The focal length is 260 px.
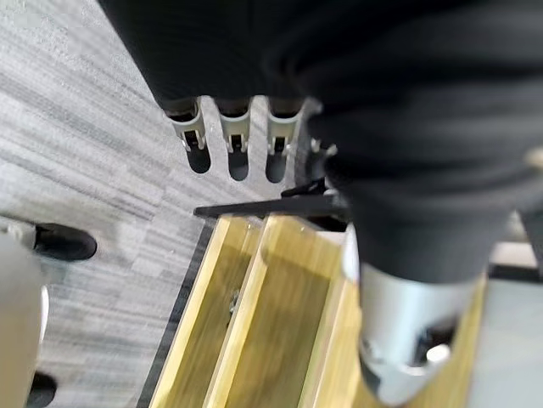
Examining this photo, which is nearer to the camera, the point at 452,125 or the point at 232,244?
the point at 452,125

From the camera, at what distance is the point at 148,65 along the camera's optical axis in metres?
0.074

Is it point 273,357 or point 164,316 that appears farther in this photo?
point 164,316

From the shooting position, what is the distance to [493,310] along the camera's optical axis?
1.338ft

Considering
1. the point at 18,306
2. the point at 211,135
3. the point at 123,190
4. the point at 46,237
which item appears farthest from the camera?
the point at 211,135

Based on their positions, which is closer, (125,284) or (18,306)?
(18,306)

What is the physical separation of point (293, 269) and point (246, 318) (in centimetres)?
13.2

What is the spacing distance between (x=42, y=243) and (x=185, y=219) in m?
0.285

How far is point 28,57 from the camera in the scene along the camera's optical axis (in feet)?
1.589

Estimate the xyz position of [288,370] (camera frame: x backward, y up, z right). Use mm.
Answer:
(-528, -297, 19)

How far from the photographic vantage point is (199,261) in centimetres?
71.8

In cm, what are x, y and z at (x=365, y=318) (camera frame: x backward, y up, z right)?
(-6.9, -2.5, 2.2)

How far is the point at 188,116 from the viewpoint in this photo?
130 millimetres

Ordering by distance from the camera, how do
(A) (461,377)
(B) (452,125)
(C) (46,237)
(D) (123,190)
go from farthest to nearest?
1. (D) (123,190)
2. (C) (46,237)
3. (A) (461,377)
4. (B) (452,125)

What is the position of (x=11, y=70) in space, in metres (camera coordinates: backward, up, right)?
(-0.470, 0.275, -0.489)

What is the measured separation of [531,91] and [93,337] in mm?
740

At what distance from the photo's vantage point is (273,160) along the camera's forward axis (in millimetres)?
173

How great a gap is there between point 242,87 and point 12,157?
0.627 m

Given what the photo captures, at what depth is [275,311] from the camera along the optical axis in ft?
1.664

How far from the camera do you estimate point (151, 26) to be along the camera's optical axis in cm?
5.9

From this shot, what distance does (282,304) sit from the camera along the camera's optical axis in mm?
518

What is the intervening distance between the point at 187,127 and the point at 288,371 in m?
0.528

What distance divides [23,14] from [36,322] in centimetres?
64.6
